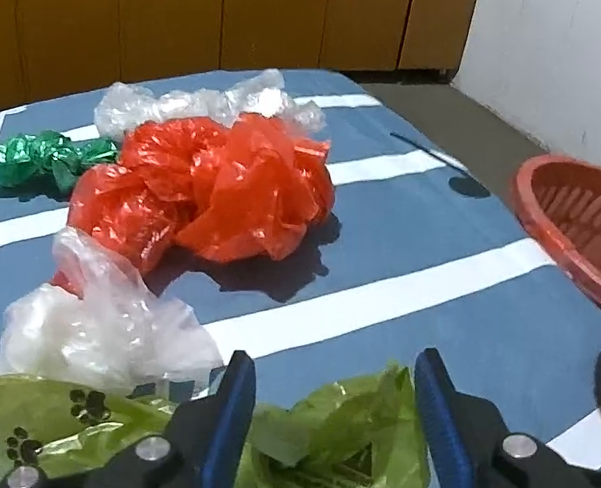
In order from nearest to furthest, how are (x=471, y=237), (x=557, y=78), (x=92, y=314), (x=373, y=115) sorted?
(x=92, y=314) < (x=471, y=237) < (x=373, y=115) < (x=557, y=78)

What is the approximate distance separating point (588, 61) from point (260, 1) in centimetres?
124.7

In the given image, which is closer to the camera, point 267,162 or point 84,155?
point 267,162

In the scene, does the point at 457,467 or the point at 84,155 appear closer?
the point at 457,467

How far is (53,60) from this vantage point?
1.348 metres

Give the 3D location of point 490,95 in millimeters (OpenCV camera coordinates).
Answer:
(866, -692, 1880)

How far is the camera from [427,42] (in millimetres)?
1868

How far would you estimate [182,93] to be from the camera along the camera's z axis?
13.66 inches

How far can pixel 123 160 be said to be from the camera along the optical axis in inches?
9.53

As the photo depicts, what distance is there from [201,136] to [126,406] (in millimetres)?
167

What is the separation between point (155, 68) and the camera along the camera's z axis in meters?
1.536

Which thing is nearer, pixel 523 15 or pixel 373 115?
pixel 373 115

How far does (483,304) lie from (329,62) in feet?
5.675

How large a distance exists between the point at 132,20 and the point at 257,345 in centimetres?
154.1

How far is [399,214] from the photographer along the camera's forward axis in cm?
31.7

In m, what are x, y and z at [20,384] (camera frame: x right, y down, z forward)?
(-0.100, 0.049, 0.133)

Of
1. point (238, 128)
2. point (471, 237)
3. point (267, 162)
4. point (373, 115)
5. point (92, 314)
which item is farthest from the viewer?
point (373, 115)

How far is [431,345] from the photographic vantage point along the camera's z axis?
228mm

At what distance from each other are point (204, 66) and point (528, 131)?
135.5cm

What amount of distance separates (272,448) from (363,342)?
0.109 meters

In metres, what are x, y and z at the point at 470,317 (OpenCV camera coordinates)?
(0.097, 0.042, 0.245)

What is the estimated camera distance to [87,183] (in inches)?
9.13

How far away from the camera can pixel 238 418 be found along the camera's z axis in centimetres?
9.7
